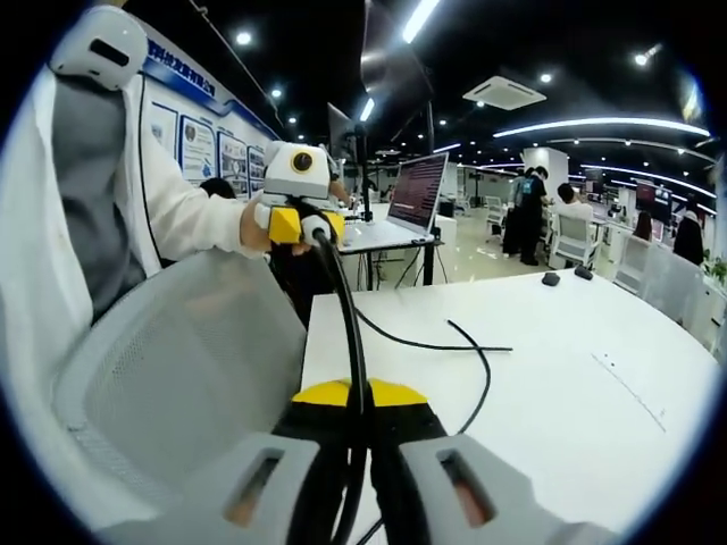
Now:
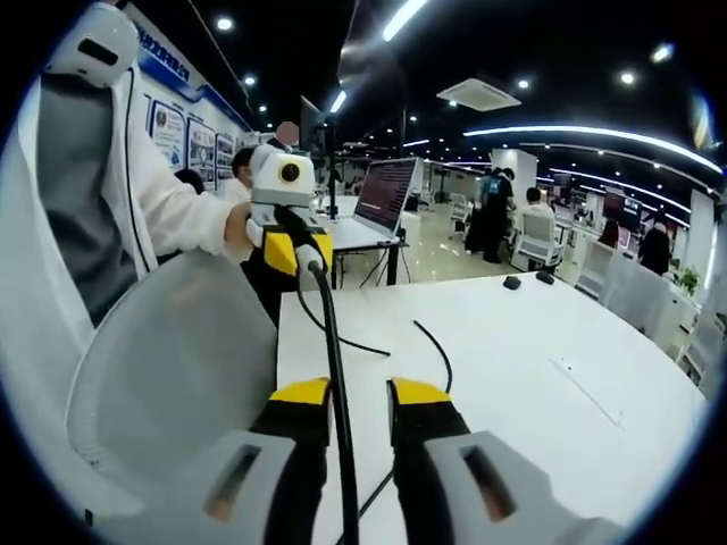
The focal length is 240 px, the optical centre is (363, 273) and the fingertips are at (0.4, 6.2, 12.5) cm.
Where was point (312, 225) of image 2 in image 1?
[325, 208]
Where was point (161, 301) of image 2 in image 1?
[173, 295]
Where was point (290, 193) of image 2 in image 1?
[303, 183]
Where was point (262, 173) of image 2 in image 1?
[274, 163]
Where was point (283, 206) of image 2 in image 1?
[296, 196]
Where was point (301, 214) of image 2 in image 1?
[315, 203]
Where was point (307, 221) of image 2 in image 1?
[319, 206]
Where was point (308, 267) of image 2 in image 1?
[313, 235]
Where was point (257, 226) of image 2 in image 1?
[264, 207]
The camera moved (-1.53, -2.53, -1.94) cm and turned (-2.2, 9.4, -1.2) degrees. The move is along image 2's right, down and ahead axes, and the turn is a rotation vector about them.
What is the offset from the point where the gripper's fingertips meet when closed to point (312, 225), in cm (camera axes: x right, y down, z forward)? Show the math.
Same point in image 1: (325, 208)
Lens distortion: small
With the camera's turn undone = (325, 208) rotated by (2.2, -9.4, 1.2) degrees = (284, 194)
Shift in y = 194 - 225 = -31 px
Pixels from centre = 194 - 273 = -79 px
Depth = (focal length * move down - pixels from centre * move ahead) / shift = (240 * (-2.53) - (-79) * (-1.94)) / (-31) = (-607.2 - 153.26) / (-31) = -760.46 / (-31) = 24.5 cm
Right of the camera ~ -5.4 cm
Down from the camera ~ -5.1 cm
From the fingertips = (right, down, depth) - fingertips = (-5.4, -5.1, 24.5) - (0.4, 6.2, 12.5) = (-5.8, -11.3, 12.0) cm
Between the fingers? no
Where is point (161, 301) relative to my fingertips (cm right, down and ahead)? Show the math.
Same point in image 1: (173, 295)
Lens distortion: too large to triangulate
Depth by eye ~ 21.5 cm
Right of the camera ~ -24.8 cm
Down from the camera ~ 3.4 cm
From the fingertips = (right, down, depth) - fingertips = (-24.8, 3.4, 21.5) - (0.4, 6.2, 12.5) = (-25.2, -2.8, 9.0) cm
Between the fingers? no
